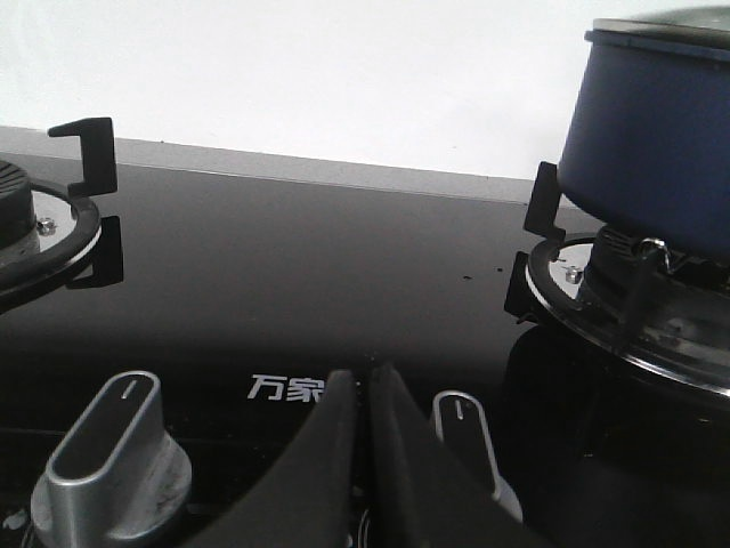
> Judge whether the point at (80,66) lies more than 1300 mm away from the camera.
Nope
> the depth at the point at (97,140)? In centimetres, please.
38.2 cm
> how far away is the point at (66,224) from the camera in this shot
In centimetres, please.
33.7 cm
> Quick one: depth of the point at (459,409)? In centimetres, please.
16.6 cm
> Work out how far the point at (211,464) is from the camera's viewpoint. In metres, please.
0.193 m
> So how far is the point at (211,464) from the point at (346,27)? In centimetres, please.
42.5 cm
